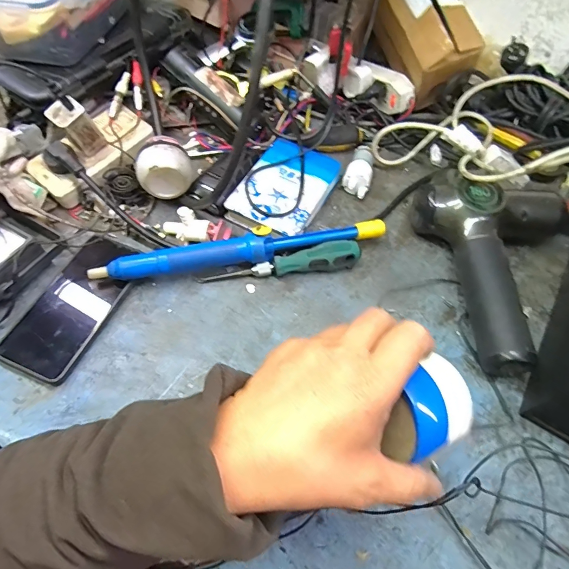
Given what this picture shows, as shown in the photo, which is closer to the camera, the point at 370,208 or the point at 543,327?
the point at 543,327

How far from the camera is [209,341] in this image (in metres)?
0.41

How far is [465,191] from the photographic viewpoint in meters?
0.45

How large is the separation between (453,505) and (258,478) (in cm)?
22.6

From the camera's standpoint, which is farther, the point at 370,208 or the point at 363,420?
the point at 370,208

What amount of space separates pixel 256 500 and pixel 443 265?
14.33 inches

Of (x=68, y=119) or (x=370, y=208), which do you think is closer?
(x=68, y=119)

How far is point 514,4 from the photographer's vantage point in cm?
58.3

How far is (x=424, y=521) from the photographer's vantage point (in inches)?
13.03

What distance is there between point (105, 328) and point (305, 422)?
279 mm

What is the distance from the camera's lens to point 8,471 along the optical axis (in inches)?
10.21

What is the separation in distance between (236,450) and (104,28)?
1.914ft

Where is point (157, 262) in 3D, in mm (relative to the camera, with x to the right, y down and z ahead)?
(-133, -24, 414)

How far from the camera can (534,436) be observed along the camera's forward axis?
0.37 meters

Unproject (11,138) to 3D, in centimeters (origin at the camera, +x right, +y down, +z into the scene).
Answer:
(-31.2, -16.6, 44.8)

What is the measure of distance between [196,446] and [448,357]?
0.990 feet

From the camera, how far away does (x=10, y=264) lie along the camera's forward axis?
393mm

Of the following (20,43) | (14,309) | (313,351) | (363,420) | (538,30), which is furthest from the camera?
(538,30)

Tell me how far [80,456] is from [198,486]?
0.301 ft

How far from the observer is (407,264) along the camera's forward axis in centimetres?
47.5

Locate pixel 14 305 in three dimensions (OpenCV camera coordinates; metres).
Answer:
(-0.281, 0.022, 0.410)

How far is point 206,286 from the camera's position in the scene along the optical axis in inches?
17.38

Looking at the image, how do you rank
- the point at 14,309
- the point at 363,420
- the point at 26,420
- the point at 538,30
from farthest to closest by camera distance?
the point at 538,30
the point at 14,309
the point at 26,420
the point at 363,420
